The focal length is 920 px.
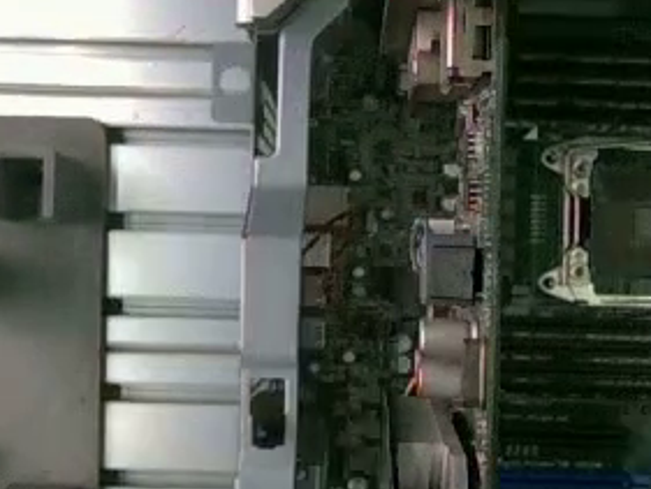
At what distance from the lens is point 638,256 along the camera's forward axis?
1.311 ft

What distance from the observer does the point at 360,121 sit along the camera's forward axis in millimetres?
409

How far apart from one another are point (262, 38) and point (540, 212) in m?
0.177

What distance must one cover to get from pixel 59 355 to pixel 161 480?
0.074m

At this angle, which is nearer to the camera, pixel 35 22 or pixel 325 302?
pixel 325 302

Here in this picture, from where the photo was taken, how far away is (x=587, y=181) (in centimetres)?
40.2

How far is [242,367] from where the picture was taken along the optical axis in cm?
25.8

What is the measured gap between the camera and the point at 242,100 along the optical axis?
433 millimetres

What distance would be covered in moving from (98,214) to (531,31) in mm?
214

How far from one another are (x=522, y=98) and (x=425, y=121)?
1.76 inches

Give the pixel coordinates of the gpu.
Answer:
[448,290]

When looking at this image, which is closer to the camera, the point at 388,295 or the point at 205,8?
the point at 388,295

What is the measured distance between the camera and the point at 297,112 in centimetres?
27.5

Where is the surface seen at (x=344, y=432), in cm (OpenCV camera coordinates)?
(0.9, 8.4, 40.5)

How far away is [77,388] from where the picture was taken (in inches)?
16.75

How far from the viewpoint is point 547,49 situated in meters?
0.405

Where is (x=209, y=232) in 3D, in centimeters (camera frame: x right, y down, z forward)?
(-5.3, -0.5, 43.0)

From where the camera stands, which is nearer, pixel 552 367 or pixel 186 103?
pixel 552 367
